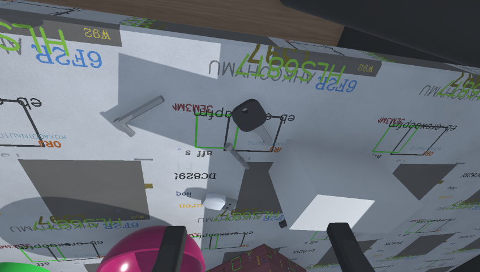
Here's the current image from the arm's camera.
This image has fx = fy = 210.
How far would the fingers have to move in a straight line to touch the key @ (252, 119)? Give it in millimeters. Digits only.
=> 66
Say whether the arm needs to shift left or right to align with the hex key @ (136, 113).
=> left
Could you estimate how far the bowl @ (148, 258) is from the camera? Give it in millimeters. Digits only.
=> 217
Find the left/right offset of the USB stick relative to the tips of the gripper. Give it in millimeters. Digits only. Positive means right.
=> -26
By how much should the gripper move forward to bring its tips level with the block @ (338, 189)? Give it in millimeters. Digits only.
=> 23
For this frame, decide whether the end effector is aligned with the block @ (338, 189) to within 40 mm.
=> no
